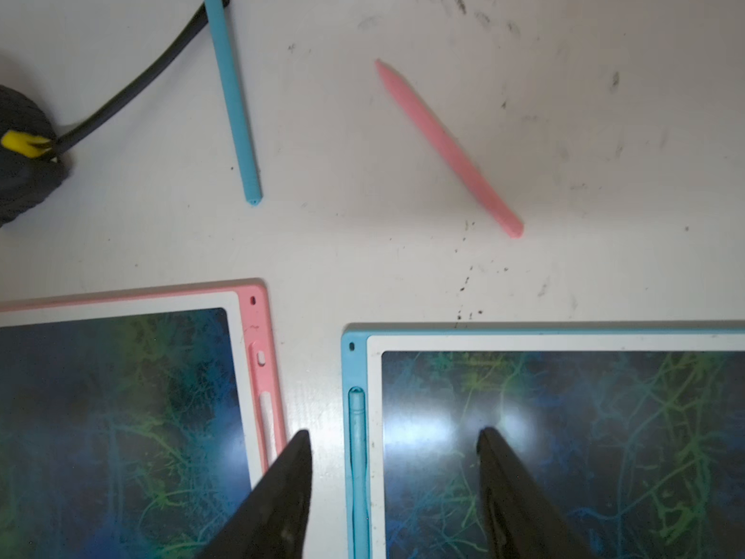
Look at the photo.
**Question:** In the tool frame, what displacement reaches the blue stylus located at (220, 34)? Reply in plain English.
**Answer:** The hand-frame displacement from the fingertips to the blue stylus located at (220, 34) is 95 mm to the left, 117 mm up and 148 mm forward.

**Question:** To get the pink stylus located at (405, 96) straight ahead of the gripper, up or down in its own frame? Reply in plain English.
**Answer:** In the gripper's frame, pointing straight at the pink stylus located at (405, 96) requires the gripper to move up.

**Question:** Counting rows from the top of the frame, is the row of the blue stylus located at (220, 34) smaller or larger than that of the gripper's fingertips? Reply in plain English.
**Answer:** The row number is smaller for the blue stylus located at (220, 34).

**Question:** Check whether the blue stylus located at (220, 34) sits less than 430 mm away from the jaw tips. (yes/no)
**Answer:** yes

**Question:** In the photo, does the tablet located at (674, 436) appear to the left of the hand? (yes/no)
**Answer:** no

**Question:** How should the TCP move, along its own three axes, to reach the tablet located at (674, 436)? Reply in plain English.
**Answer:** The hand-frame displacement from the fingertips to the tablet located at (674, 436) is 162 mm to the right, 73 mm down and 62 mm forward.

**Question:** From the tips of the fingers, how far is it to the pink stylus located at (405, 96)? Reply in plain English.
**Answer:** Measured from the fingertips, the pink stylus located at (405, 96) is 165 mm away.

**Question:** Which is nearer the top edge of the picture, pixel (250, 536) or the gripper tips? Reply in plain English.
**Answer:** The gripper tips are closer to the top edge than pixel (250, 536).

